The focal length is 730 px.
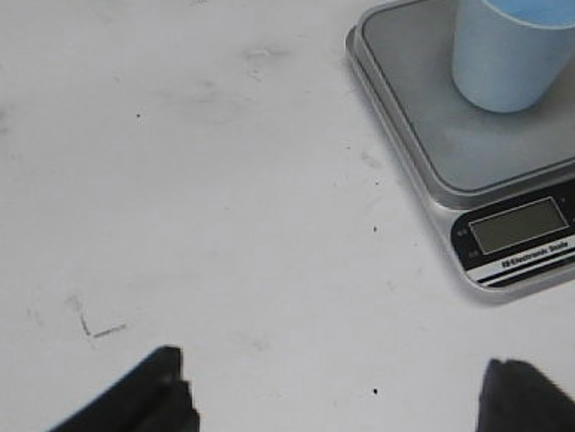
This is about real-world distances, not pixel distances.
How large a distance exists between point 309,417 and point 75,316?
0.135 m

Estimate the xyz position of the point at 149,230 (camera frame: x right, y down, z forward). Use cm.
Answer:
(-7.8, 0.8, 42.4)

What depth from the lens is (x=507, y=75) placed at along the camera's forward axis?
38.2cm

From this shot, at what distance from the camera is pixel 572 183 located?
1.359 ft

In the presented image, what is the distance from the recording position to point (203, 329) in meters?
0.394

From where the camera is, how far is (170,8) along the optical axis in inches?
20.10

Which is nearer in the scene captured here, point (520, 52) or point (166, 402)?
point (166, 402)

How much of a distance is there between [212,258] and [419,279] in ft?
0.385

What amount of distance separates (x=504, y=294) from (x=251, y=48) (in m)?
0.232

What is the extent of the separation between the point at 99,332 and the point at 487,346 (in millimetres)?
207

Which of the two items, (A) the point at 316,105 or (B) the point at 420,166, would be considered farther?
(A) the point at 316,105

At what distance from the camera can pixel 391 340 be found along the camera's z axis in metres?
0.390

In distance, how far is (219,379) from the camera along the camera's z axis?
0.380 meters

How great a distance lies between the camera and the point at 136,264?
0.414 meters

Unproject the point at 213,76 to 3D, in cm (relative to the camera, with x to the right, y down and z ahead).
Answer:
(-4.7, -9.0, 48.1)

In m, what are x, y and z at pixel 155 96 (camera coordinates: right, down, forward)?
(-0.082, -0.075, 0.473)

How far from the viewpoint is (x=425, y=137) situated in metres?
0.412

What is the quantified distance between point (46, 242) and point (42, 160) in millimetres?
56

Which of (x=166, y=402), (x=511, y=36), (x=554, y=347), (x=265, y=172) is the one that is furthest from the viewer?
(x=265, y=172)

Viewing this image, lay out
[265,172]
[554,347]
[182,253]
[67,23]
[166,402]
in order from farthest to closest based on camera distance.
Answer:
1. [67,23]
2. [265,172]
3. [182,253]
4. [554,347]
5. [166,402]

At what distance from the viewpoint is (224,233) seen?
16.68 inches

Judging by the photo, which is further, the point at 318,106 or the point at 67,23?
the point at 67,23

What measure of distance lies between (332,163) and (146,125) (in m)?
0.117
